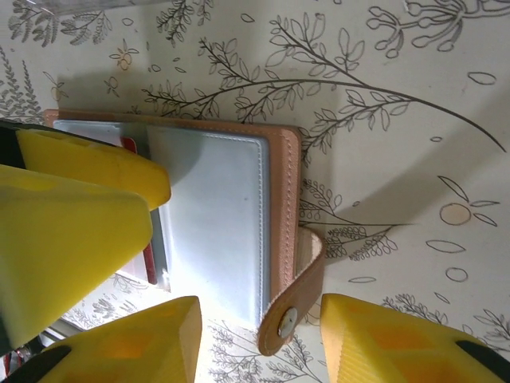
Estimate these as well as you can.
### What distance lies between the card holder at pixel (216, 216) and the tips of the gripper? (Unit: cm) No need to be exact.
6

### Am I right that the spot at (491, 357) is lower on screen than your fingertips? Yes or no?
yes

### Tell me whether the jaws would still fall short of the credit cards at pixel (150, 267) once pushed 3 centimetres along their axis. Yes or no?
yes

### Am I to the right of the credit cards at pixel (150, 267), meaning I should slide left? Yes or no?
yes

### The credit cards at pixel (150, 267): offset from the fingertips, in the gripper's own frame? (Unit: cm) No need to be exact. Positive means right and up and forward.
-6, -4, 7

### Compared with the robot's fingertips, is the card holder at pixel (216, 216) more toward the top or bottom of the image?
top

